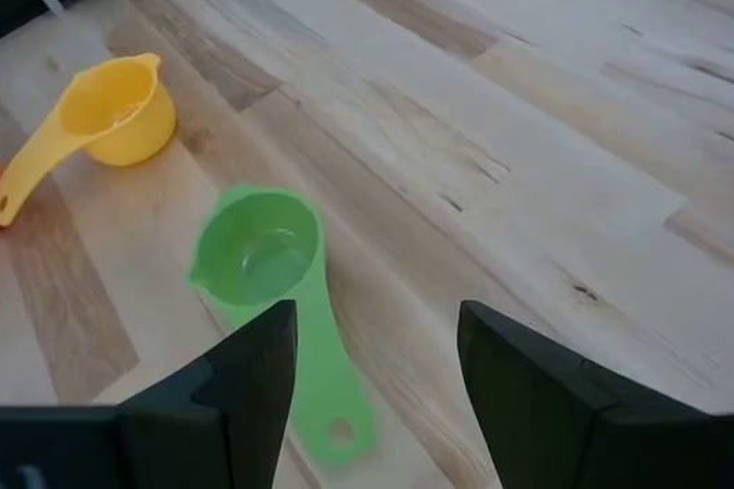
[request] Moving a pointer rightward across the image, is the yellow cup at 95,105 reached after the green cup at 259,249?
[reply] No.
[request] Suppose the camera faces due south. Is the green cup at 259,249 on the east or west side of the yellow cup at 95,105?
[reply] West.
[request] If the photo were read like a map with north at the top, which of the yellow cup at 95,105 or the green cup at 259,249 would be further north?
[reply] The yellow cup.
